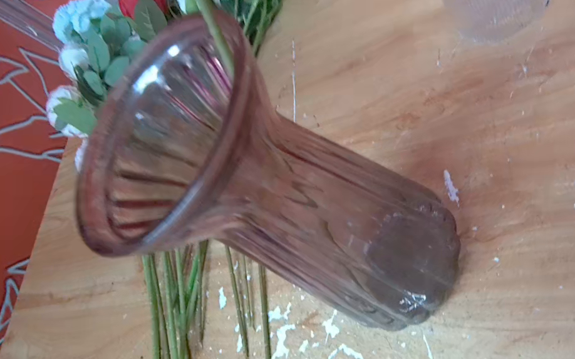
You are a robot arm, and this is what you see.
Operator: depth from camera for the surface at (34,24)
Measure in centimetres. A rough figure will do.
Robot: 91 cm.
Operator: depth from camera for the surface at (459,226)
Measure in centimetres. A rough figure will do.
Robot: 30 cm.
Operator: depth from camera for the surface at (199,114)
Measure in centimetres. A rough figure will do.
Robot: 21 cm.
